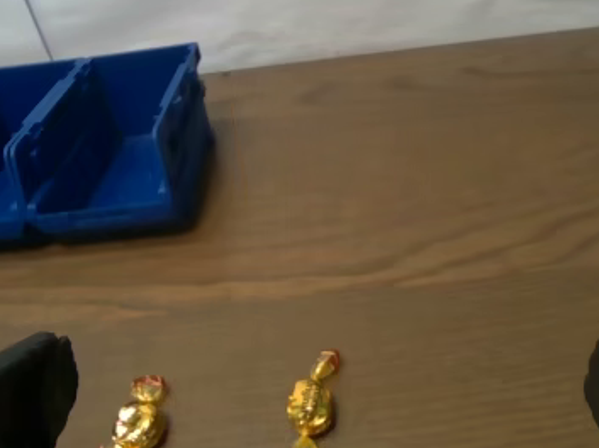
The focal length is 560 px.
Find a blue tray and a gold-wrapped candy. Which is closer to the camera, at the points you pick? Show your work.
Blue tray: at (55, 148), depth ≈ 38.8 cm
Gold-wrapped candy: at (141, 420), depth ≈ 26.0 cm
Comparison: 26.0 < 38.8
Closer: gold-wrapped candy
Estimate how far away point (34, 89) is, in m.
0.484
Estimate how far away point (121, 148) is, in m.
0.485
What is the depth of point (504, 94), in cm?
50.1
